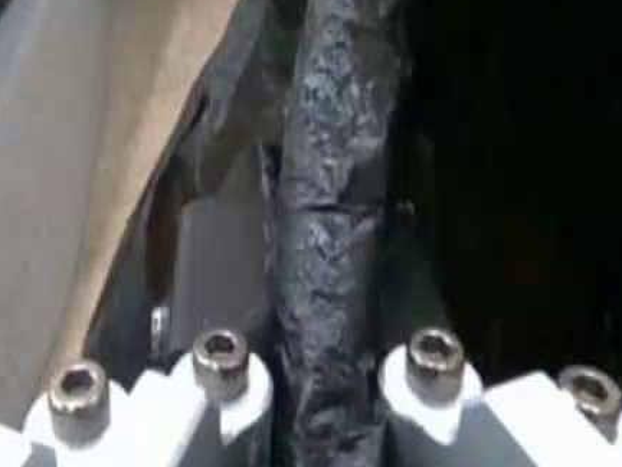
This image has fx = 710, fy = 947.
> Along the viewing direction, how far away is the point at <115, 32>?
A. 0.951 metres
B. 0.550 metres
C. 1.646 metres
D. 0.318 metres
A
> Does the camera see the point at <288, 7> from a shorter distance than the point at <431, 372>?
A. Yes
B. No
B
> how far away is the point at <6, 263> from the camera in this shot
A. 0.545 metres
B. 0.252 metres
C. 1.180 metres
A
> So how far away from us is the point at <314, 67> in this picture?
A. 0.052 metres
B. 0.105 metres
B
> Along the viewing direction, how far away is the point at <326, 434>?
A. 0.374 metres
B. 0.096 metres
C. 0.189 metres
D. 0.739 metres
B
> Say whether the point at <71, 202> is located less than 0.4 metres from the camera that shot this.
A. Yes
B. No
B
